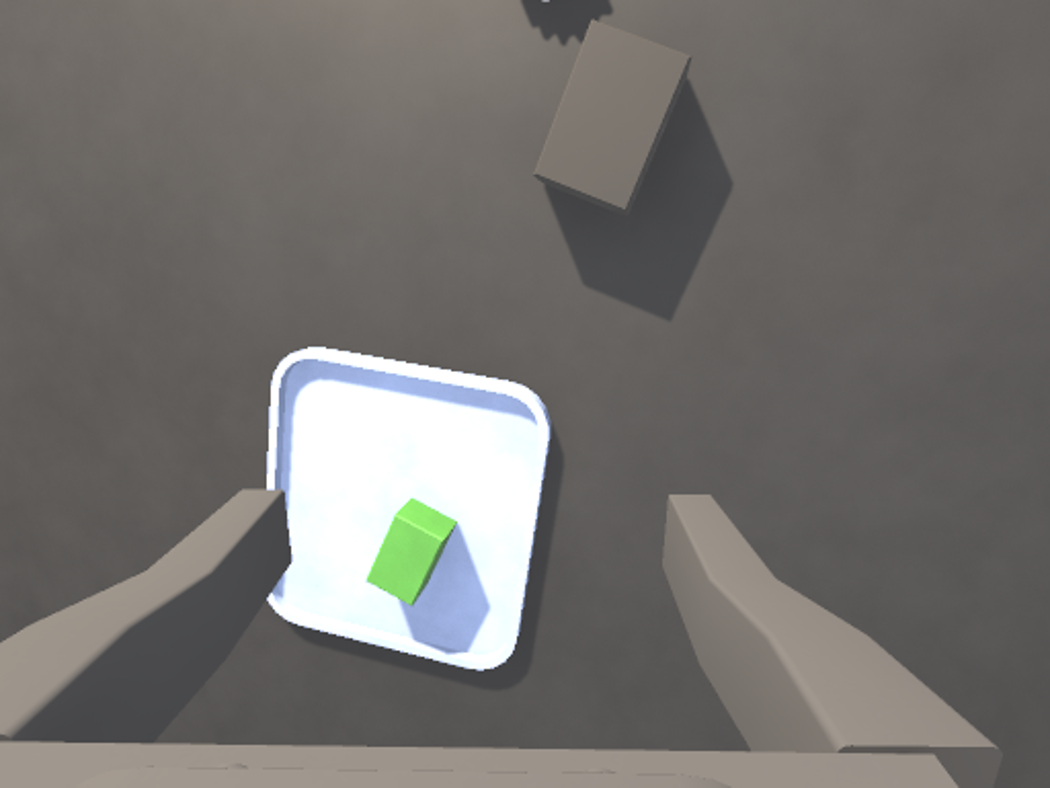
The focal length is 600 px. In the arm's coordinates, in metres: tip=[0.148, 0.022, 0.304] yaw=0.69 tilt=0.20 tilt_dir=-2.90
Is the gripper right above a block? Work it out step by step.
Block: at (612, 117)
Going straight down, the gripper lands at: (587, 351)
Error right in the picture ≈ 0.012 m
Error up in the picture ≈ 0.129 m
Picture right, in the arm's axes = (cos(yaw), sin(yaw)) = (cos(0.69), sin(0.69)) = (0.771, 0.637)
Picture up, in the arm's axes = (-sin(yaw), cos(yaw)) = (-0.637, 0.771)
Move = error right · picture right + error up · picture up = 0.012 · (0.771, 0.637) + 0.129 · (-0.637, 0.771) = (-0.073, 0.107) m
New position = tip + move = (0.148, 0.022) + (-0.073, 0.107) = (0.075, 0.129) m
Distance to move = √((-0.073)² + 0.107²) = 0.130 m
Lined up (within 0.02 m)? 0.130 ≥ 0.02, so no
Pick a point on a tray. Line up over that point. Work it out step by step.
Tray: at (386, 458)
Going straight down, the gripper lands at: (587, 351)
Error right in the picture ≈ -0.137 m
Error up in the picture ≈ -0.079 m
Picture right, in the arm's axes = (cos(yaw), sin(yaw)) = (cos(0.69), sin(0.69)) = (0.771, 0.637)
Picture up, in the arm's axes = (-sin(yaw), cos(yaw)) = (-0.637, 0.771)
Move = error right · picture right + error up · picture up = -0.137 · (0.771, 0.637) + (-0.079) · (-0.637, 0.771) = (-0.055, -0.148) m
New position = tip + move = (0.148, 0.022) + (-0.055, -0.148) = (0.093, -0.126) m
Distance to move = √((-0.055)² + (-0.148)²) = 0.158 m
Already lined up (within 0.02 m)? 0.158 ≥ 0.02, so no
